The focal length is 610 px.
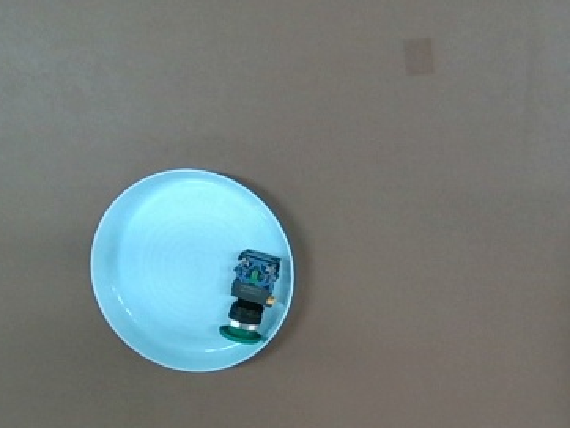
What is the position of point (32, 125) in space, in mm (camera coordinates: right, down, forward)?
(-226, -79, 586)

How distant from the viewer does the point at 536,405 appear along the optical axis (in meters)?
0.524

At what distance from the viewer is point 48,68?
1.893ft

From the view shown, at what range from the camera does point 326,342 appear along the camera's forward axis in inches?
21.88

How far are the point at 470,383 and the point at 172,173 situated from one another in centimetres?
32.5

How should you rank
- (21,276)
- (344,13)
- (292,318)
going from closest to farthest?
1. (344,13)
2. (292,318)
3. (21,276)

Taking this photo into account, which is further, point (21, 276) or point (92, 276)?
point (21, 276)

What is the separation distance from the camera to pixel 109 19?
1.841ft

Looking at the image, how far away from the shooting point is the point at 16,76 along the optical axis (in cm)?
58.3

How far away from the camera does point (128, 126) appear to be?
1.865ft

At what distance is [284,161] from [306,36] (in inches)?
4.22

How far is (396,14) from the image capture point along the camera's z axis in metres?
0.513

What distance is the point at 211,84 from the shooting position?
550 millimetres

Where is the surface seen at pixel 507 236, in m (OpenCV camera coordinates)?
(0.194, 0.020, 0.514)

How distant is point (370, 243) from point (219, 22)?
23.1 cm

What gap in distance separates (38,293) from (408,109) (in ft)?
1.263

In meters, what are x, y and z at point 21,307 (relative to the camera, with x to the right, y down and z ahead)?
(-0.249, 0.090, 0.609)

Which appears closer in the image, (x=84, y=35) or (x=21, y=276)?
(x=84, y=35)

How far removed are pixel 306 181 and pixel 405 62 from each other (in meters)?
0.133

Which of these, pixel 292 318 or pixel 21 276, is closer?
pixel 292 318

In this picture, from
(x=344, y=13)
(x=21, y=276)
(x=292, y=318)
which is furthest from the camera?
(x=21, y=276)

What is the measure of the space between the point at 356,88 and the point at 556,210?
0.662 feet

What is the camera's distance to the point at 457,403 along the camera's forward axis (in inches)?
21.19
